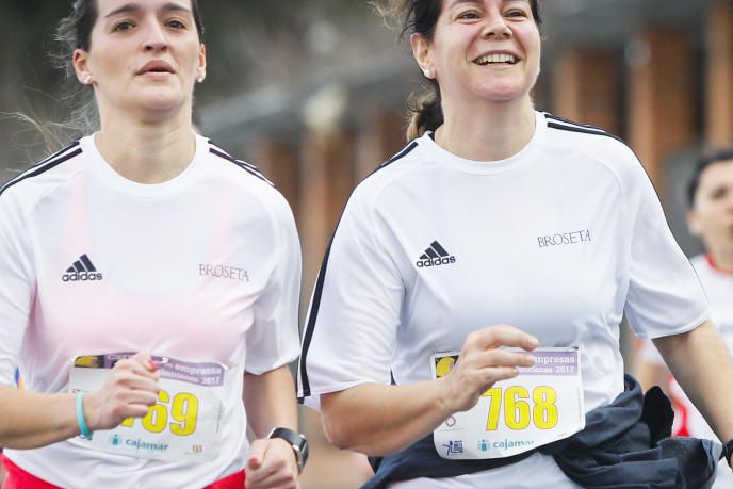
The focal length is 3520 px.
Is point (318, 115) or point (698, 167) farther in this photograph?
point (318, 115)

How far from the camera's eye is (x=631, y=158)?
818cm

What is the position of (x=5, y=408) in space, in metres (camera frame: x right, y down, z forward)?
(-0.78, 0.36, 7.63)

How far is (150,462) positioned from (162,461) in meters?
0.03

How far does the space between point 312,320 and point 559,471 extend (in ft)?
2.43

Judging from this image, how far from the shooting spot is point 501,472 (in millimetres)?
7617

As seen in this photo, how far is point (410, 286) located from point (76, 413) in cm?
90

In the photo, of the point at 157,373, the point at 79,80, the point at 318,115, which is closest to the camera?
the point at 157,373

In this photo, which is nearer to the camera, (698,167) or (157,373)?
(157,373)

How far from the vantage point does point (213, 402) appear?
8.00m

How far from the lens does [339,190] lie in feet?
130

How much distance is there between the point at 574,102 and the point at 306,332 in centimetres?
2427

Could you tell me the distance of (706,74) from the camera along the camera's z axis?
30230 mm

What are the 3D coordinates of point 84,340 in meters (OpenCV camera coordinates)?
(-0.64, 0.22, 7.96)

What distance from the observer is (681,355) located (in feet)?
27.3

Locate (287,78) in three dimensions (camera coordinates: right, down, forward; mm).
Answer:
(-855, -1791, 37925)

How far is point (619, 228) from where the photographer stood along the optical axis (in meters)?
8.05

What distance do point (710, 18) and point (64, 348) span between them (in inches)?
839

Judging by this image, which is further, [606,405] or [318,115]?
[318,115]

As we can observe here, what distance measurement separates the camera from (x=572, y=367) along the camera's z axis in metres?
7.74

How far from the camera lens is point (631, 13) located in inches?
1180

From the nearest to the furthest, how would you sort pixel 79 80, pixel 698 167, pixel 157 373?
pixel 157 373 < pixel 79 80 < pixel 698 167

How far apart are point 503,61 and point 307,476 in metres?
29.4
